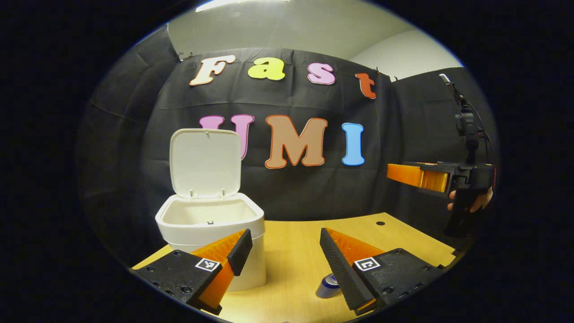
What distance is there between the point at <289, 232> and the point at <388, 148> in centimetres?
The distance of the point at <289, 232> from the point at <388, 148> is about 80.5cm.
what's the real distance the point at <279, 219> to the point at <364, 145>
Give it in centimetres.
From the point at <279, 219> to the point at <364, 145> it is 70.2cm.
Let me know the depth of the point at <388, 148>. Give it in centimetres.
Measured from the camera, the point at <388, 148> is 73.7cm away.
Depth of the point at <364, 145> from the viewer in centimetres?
The camera is separated from the point at <364, 145> by 75.0cm.
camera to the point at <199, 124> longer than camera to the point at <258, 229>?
Yes.
